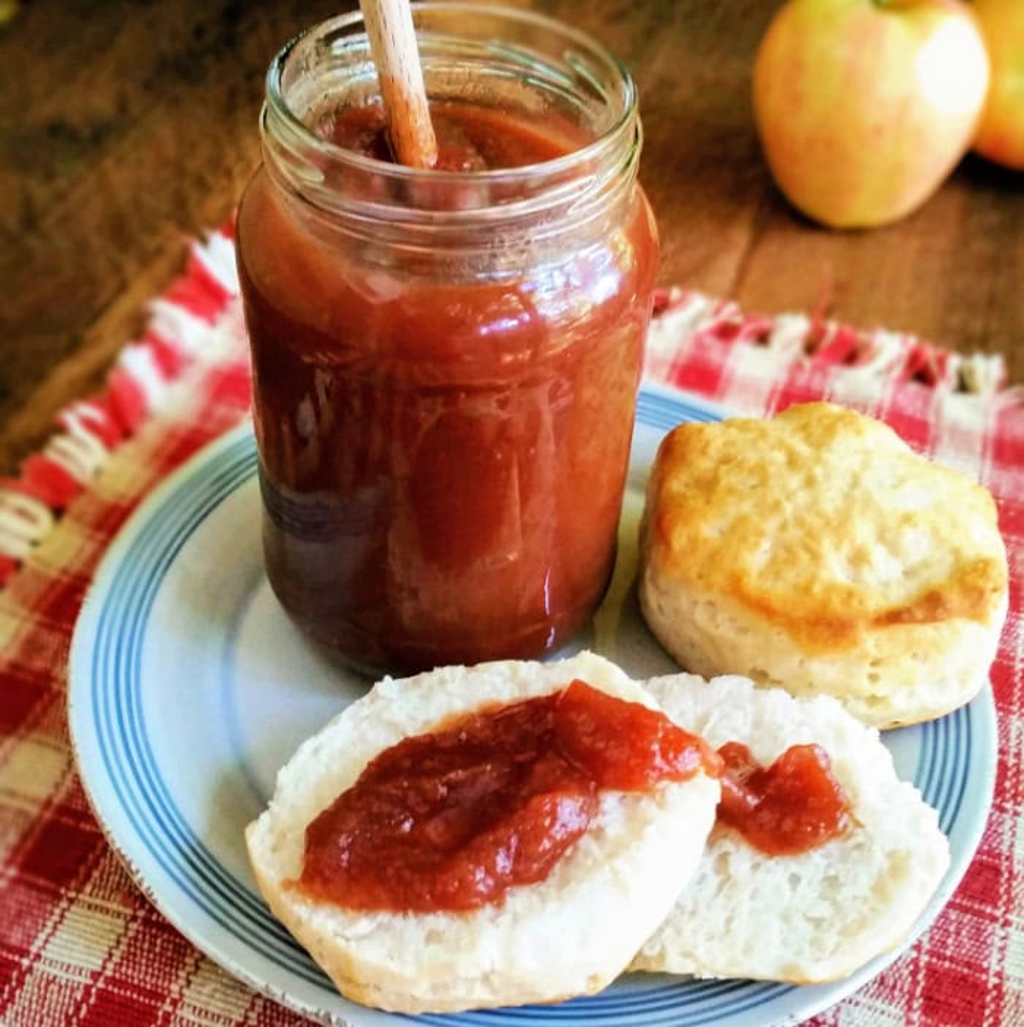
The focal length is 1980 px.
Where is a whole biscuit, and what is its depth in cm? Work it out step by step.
Pixel: (824, 563)
Endpoints: (648, 496), (999, 631)
Span in the image = sqrt((999 - 648)**2 + (631 - 496)**2) = 376 px
True span ~ 6.3 cm
Distance from the camera = focal length * true span / span in the image = 1980 * 6.3 / 376 = 33.2 cm
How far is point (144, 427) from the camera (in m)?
0.424
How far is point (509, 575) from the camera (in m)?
0.326
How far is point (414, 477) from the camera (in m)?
0.309
